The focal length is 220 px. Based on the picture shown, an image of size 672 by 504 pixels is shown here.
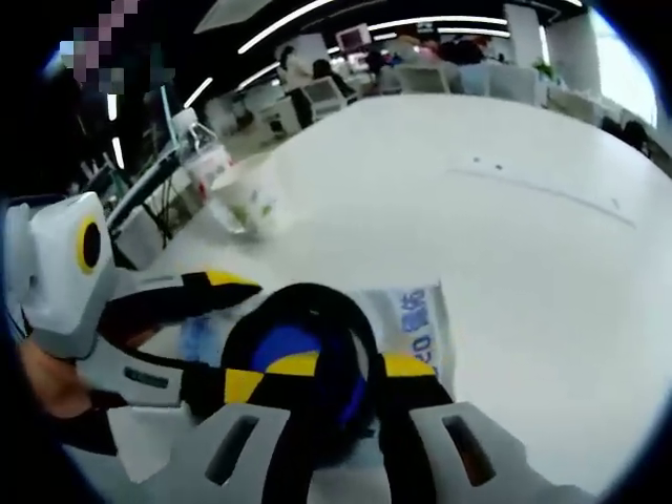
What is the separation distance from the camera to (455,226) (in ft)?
0.582

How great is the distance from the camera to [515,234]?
15.1cm

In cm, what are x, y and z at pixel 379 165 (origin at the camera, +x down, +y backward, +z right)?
(-12.5, -28.7, 4.6)

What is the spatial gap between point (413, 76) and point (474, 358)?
2.027 metres

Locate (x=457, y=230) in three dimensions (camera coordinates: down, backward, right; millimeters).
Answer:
(-22, -173, 95)

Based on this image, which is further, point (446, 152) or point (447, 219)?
point (446, 152)

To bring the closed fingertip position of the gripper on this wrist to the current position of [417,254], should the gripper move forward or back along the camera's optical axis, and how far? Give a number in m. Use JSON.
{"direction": "forward", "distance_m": 0.042}

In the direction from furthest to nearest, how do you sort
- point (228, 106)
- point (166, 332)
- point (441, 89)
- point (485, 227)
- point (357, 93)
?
1. point (228, 106)
2. point (357, 93)
3. point (441, 89)
4. point (166, 332)
5. point (485, 227)

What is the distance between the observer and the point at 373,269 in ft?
0.565

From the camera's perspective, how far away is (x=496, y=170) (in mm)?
215

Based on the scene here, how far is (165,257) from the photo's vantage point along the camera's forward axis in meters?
0.318

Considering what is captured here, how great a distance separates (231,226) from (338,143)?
266 millimetres

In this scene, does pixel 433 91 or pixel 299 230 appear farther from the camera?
pixel 433 91

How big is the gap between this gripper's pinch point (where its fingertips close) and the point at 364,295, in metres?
0.036

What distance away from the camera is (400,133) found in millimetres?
357

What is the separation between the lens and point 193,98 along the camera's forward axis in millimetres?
3254

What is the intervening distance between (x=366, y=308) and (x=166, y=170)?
0.451m

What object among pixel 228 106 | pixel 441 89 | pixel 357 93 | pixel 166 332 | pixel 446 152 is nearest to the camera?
pixel 166 332

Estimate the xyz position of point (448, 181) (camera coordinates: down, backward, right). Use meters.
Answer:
(-0.085, -0.223, 0.116)

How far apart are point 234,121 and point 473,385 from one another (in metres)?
5.852

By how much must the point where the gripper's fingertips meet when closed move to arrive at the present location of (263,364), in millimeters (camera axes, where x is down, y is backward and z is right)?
(17, 0, -67)

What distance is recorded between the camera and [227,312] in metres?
0.170

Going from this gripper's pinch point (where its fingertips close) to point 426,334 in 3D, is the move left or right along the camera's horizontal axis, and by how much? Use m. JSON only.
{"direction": "right", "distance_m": 0.032}

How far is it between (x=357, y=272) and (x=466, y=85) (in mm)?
1856

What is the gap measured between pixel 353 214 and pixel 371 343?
144 mm

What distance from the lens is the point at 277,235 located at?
24.0 cm

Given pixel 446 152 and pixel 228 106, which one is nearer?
pixel 446 152
